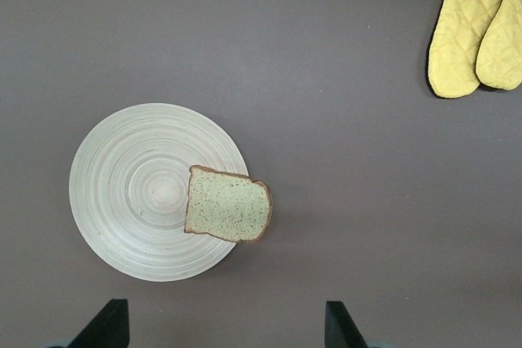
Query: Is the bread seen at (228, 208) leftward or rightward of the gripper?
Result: Left.
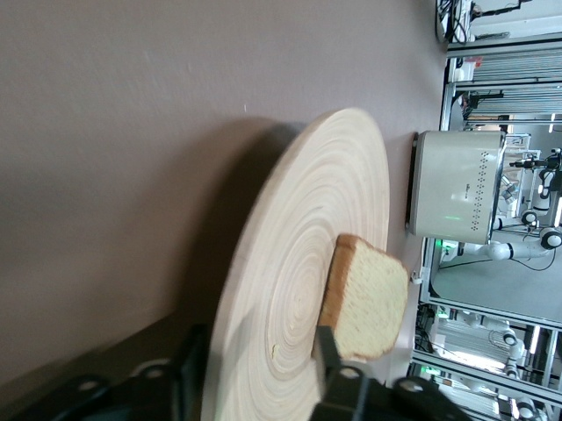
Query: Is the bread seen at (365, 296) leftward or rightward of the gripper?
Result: Right.
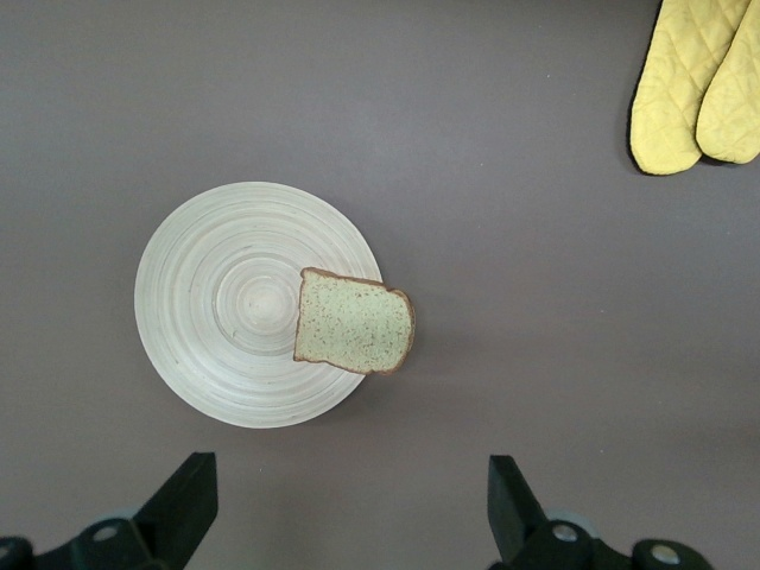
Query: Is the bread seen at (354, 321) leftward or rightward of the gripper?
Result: Left.
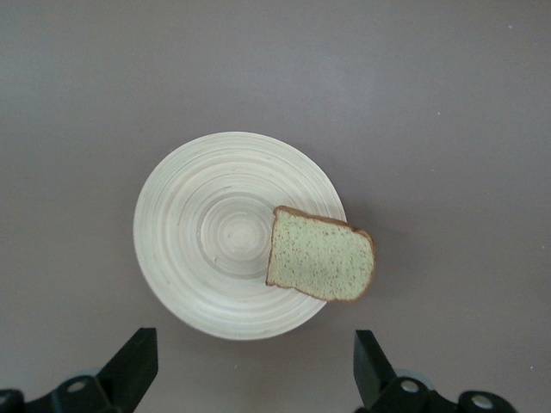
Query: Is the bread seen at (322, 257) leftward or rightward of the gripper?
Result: Right.
